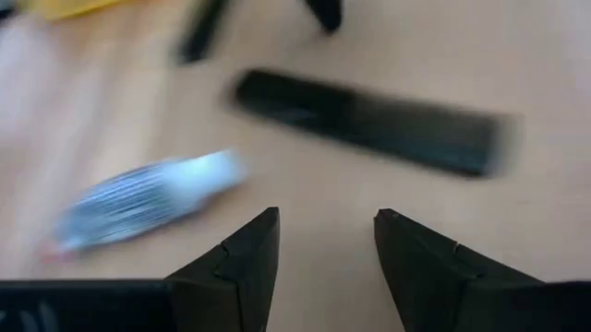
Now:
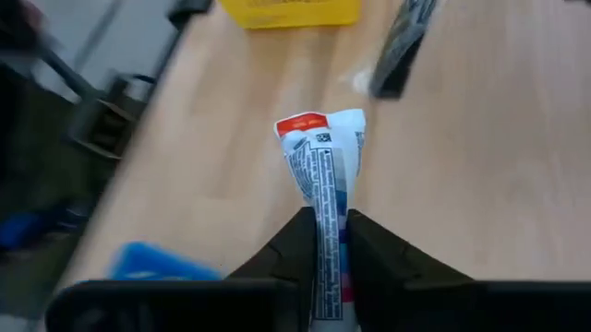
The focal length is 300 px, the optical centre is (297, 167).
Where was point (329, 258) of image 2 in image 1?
moved
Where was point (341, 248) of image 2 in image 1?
moved
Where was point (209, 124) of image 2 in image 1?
out of view
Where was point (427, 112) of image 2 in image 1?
[239, 65]
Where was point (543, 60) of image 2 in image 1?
out of view
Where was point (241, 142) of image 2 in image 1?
[25, 157]
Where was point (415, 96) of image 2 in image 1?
[227, 50]
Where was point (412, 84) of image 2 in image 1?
[225, 37]
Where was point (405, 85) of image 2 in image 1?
[218, 40]
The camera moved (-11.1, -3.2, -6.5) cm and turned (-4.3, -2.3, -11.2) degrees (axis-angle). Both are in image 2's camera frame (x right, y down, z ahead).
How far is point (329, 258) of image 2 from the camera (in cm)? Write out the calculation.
Match in image 1: it moved, so can't triangulate
Estimated depth ≈ 9.0 cm
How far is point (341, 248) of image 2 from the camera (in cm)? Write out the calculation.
Match in image 1: it moved, so can't triangulate
Estimated depth ≈ 9.1 cm
